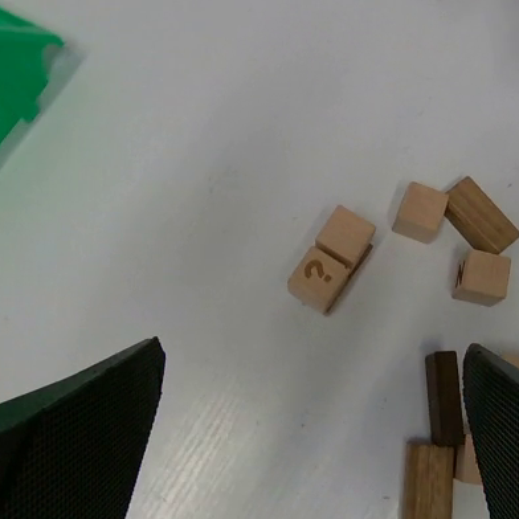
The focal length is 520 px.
If a robot asked for the item further right, in the camera's view, chose wrongly, which did it take, the plain cube @ 419,219 or the question-mark cube @ 319,280? Answer: The question-mark cube
If the question-mark cube @ 319,280 tows the plain cube @ 419,219 behind it, which way is the pair heading in the image, left or right? Answer: Left
